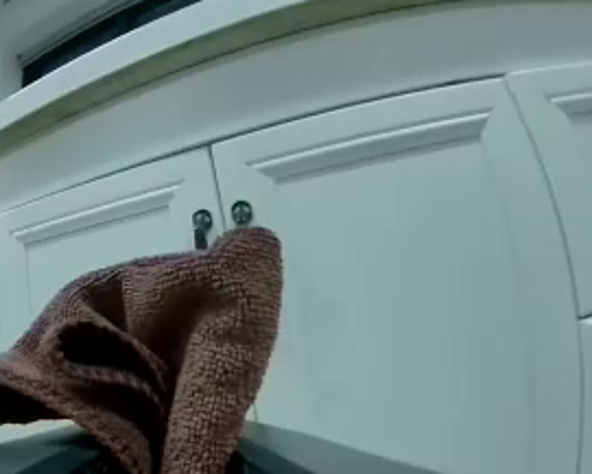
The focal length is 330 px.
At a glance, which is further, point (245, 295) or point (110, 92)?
point (110, 92)

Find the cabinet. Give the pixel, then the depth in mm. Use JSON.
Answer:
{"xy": [403, 252], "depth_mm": 284}

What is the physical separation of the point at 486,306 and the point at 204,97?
31.4 centimetres

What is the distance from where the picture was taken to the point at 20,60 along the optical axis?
1.77 m

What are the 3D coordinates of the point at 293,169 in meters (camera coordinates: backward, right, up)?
(-0.295, -0.001, 0.059)

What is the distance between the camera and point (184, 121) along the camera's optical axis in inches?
11.96

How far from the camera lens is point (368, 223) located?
289 mm

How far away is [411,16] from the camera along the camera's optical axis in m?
0.31

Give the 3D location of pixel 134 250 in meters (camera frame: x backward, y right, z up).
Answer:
(-0.291, -0.154, -0.012)

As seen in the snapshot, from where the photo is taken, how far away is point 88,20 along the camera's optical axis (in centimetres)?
176.4

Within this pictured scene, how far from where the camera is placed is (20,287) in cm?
28.1

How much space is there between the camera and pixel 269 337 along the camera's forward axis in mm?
85

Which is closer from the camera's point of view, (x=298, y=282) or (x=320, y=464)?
(x=320, y=464)

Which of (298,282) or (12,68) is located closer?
(298,282)

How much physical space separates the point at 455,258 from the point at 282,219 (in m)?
0.15

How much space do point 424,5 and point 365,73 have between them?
0.11 m

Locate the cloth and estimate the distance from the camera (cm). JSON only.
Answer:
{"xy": [160, 407], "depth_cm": 7.7}

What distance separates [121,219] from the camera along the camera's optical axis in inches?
11.67

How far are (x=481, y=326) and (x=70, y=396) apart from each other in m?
0.30
